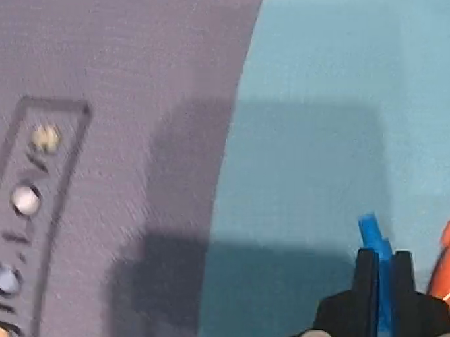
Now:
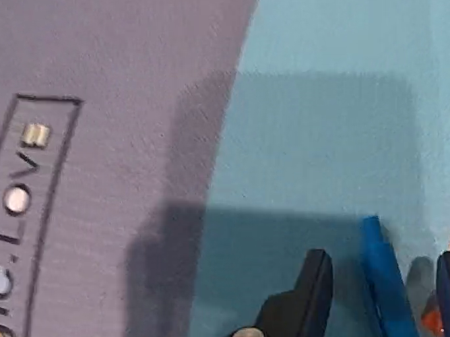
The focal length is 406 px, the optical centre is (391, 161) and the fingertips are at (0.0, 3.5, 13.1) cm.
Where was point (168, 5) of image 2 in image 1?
[171, 24]
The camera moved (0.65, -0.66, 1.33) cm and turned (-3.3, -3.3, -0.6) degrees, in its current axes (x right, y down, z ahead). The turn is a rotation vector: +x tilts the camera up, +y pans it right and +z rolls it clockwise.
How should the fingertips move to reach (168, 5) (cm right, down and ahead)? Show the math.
Match in image 1: (171, 24)
Lens distortion: too large to triangulate
Depth by eye ≈ 15.0 cm
Right of the camera ≈ -9.8 cm
Down from the camera ≈ -6.9 cm
From the fingertips = (right, down, depth) − fingertips = (-9.8, -6.9, 15.0) − (0.0, 3.5, 13.1) = (-9.8, -10.4, 1.9) cm
If I closed now, would that point be between the fingertips? no
